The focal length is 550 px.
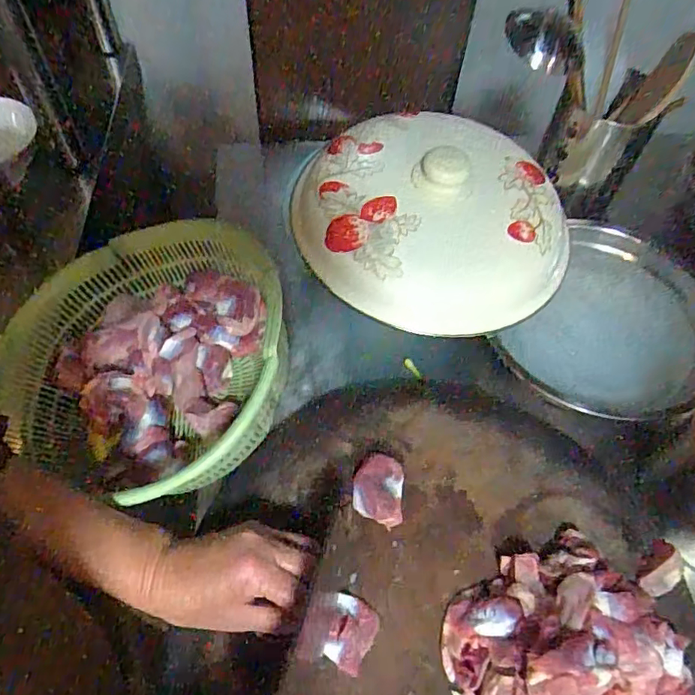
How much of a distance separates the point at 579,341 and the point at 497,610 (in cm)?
32.8

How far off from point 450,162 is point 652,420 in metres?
0.293

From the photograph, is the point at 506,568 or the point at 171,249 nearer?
the point at 506,568

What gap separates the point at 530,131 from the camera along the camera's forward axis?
0.590 m

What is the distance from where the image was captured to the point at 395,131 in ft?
1.798

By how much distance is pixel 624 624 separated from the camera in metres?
0.381

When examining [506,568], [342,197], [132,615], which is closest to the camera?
[132,615]

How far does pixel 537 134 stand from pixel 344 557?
0.470m

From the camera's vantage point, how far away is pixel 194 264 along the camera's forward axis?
1.846ft

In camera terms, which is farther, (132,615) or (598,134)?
(598,134)

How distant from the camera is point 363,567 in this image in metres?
0.425

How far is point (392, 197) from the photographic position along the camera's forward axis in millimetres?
502

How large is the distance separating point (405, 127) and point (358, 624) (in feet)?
1.483

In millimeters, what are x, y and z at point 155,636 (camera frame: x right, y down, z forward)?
(-127, 190, 359)

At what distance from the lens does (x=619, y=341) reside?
1.969ft

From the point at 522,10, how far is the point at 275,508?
457 mm

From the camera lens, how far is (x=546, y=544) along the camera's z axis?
434mm

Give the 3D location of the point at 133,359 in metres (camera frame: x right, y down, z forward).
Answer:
(-0.205, 0.011, 0.524)

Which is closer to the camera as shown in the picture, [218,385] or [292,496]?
[292,496]

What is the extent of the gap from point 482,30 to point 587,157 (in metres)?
0.176

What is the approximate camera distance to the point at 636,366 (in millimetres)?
600

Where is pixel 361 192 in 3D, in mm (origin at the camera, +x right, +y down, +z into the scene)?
(13, -145, 517)

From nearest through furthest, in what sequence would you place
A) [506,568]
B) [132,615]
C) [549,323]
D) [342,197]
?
1. [132,615]
2. [506,568]
3. [342,197]
4. [549,323]
